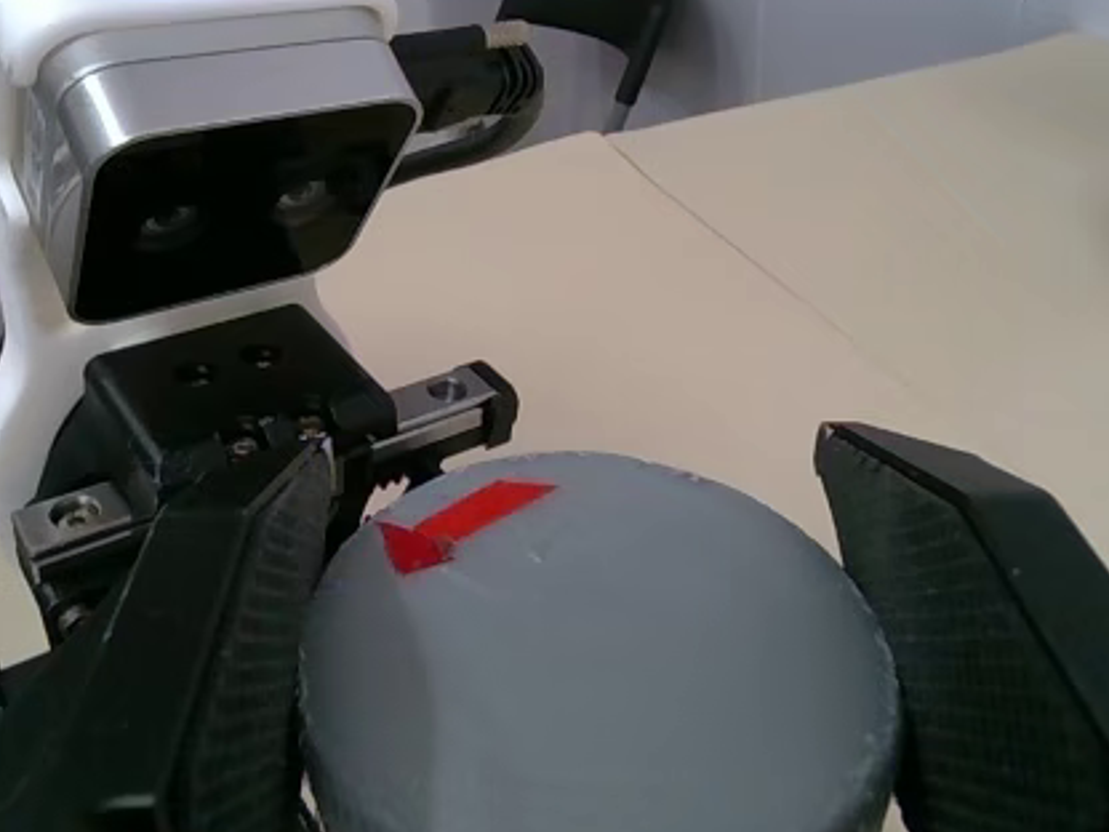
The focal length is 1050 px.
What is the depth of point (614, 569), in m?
0.087
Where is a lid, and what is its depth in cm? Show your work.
Pixel: (590, 668)
Opposite edges: (302, 738), (897, 738)
Size in pixels = 897 - 302 = 595 px
Real size ~ 4.3 cm
Depth = focal length * real size / size in pixels = 1050 * 4.3 / 595 = 7.6 cm
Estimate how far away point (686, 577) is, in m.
0.086
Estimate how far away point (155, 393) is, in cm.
14.8
